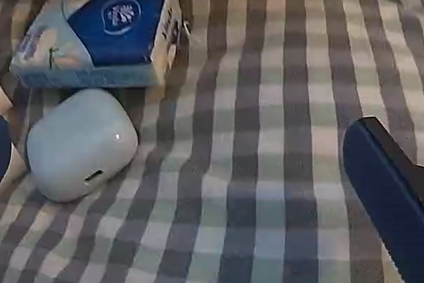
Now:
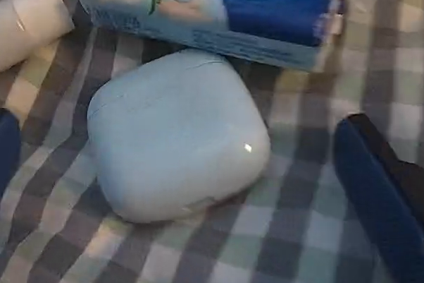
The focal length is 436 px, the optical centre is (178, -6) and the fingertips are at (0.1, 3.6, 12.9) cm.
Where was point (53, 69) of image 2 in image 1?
[7, 126]
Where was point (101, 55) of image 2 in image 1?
[34, 108]
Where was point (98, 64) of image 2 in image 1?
[33, 114]
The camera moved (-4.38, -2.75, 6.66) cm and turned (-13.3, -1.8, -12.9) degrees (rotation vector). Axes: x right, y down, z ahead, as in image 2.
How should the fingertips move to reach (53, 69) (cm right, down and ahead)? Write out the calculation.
Same point in image 1: (7, 126)
Lens distortion: too large to triangulate
Estimated depth ≈ 14.2 cm
Right of the camera = (x − centre x) × depth ÷ focal length = (53 − 178) × 14.2 ÷ 436 = -4.1 cm
Down from the camera = (y − centre y) × depth ÷ focal length = (69 − (-6)) × 14.2 ÷ 436 = 2.4 cm
From the fingertips = (right, down, depth) − fingertips = (-4.1, 2.4, 14.2) − (0.1, 3.6, 12.9) = (-4.2, -1.2, 1.3) cm
Between the fingers? no
